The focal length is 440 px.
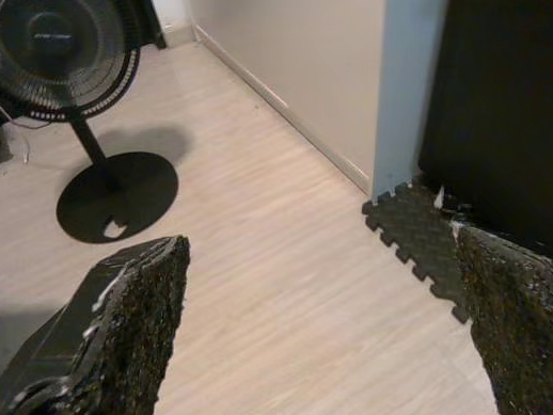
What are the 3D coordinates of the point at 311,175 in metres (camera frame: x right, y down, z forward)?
(0.091, -0.083, 1.138)

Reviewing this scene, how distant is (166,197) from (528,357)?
3.689 ft

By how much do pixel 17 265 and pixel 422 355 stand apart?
37.95 inches

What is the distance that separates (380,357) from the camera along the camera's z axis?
826 mm

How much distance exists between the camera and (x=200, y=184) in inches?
46.51

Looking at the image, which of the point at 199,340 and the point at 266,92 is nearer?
the point at 199,340

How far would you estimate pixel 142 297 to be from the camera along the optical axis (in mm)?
79

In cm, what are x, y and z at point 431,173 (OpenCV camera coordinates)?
(35.9, -7.9, 100.2)

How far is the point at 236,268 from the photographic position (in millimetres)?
997

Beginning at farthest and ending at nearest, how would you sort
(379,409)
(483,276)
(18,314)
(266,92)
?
(266,92), (18,314), (379,409), (483,276)

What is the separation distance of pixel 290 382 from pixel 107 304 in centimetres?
81.9

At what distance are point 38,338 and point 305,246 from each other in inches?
37.18

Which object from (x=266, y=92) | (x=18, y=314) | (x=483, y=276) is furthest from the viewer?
(x=266, y=92)

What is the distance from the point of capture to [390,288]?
910 mm

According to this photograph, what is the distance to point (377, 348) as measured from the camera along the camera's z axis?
0.838 m

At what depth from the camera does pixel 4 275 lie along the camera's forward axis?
42.06 inches

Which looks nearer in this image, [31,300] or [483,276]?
[483,276]

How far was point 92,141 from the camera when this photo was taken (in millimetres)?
1054

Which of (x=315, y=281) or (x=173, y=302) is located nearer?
(x=173, y=302)

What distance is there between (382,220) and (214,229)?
1.329 ft

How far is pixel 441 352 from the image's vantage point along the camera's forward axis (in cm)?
81.5

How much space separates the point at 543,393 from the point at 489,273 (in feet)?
0.080

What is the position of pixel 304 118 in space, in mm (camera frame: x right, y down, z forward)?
(77, -237, 1168)
